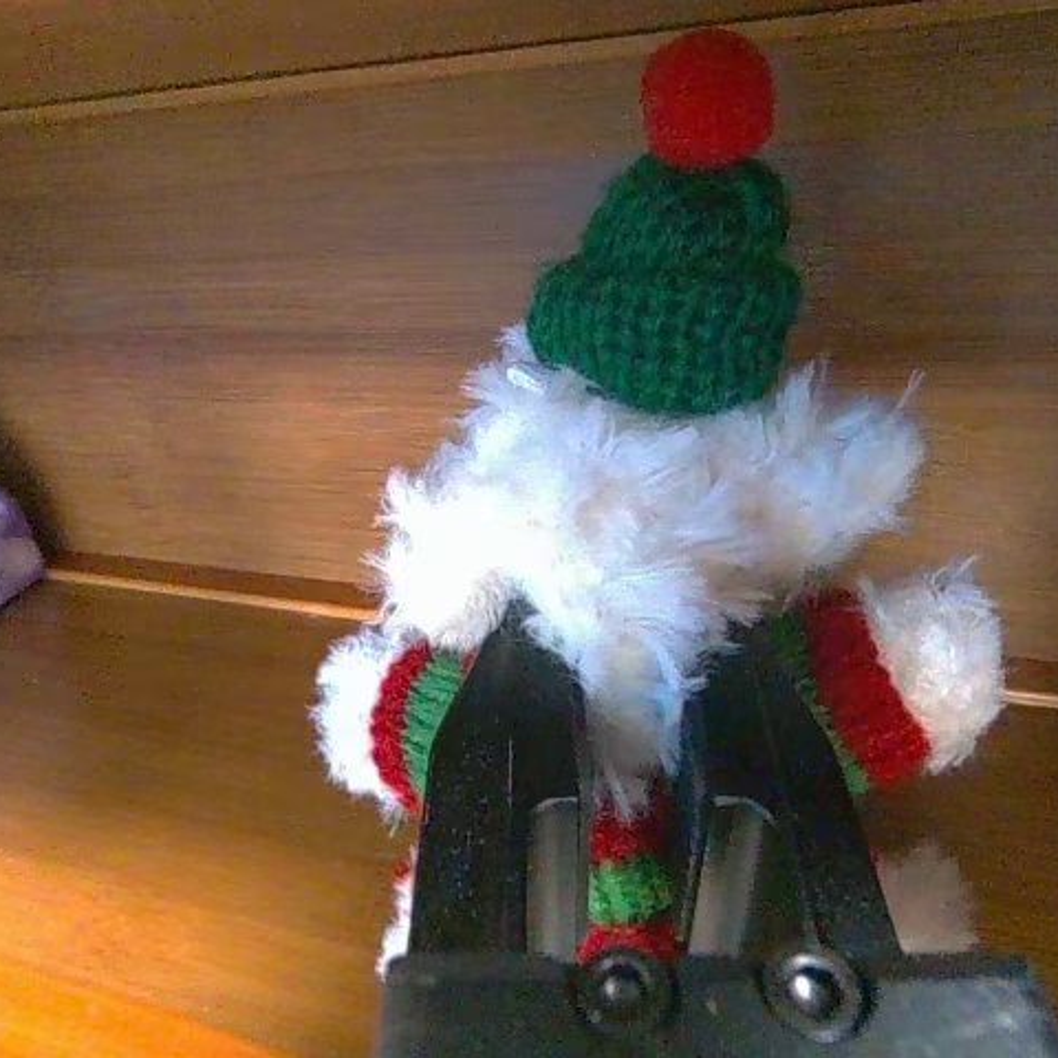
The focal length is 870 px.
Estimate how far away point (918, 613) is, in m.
0.100
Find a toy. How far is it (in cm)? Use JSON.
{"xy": [671, 494], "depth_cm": 9.5}
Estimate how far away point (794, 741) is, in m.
0.080
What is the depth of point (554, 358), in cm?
10.1
